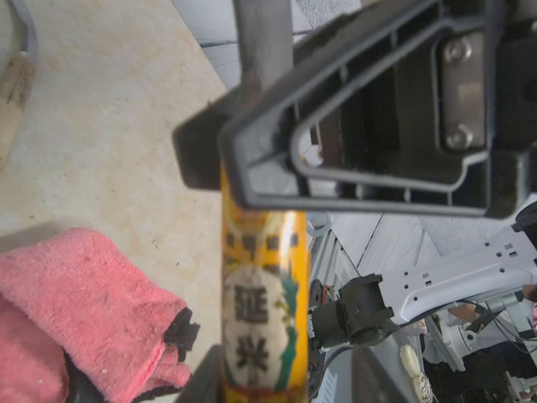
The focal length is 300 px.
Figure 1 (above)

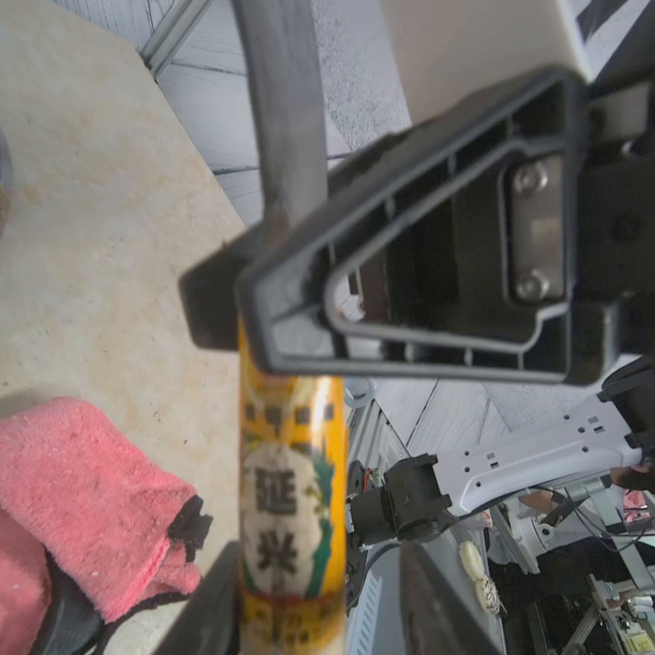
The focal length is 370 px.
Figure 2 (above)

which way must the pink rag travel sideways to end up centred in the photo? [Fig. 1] right
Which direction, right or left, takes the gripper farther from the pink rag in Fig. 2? right
